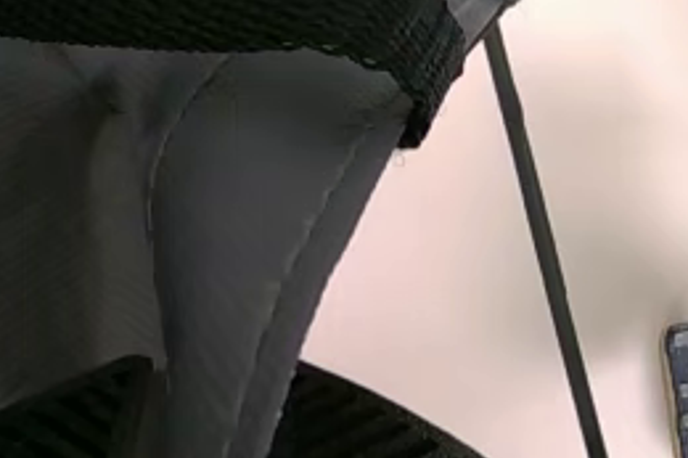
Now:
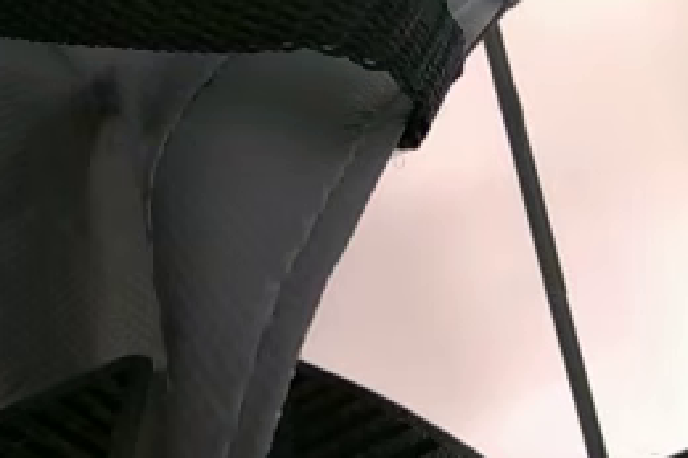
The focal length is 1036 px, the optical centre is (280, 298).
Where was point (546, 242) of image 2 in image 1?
[546, 243]
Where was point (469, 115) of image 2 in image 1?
[467, 116]
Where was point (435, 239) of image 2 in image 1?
[435, 241]
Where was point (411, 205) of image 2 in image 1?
[411, 206]
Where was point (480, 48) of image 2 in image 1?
[480, 48]
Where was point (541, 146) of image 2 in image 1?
[539, 147]
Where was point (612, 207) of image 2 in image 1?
[612, 209]
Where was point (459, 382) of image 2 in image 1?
[459, 385]
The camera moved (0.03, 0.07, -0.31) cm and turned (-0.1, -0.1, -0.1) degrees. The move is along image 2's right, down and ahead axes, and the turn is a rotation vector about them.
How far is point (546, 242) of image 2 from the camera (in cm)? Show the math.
In image 1: (546, 243)
Lens distortion: small
Corrected for the turn = (546, 243) rotated by (0.1, 0.1, 0.1) degrees = (548, 242)
Shift in x = 548 - 546 = 2 px, too small to triangulate
Estimated depth ≈ 55.4 cm
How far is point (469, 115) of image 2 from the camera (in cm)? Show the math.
In image 1: (467, 116)
Lens distortion: small
Corrected for the turn = (467, 116) rotated by (0.1, 0.1, 0.1) degrees = (469, 114)
Shift in y = 114 - 115 = -1 px, too small to triangulate
Estimated depth ≈ 53.4 cm
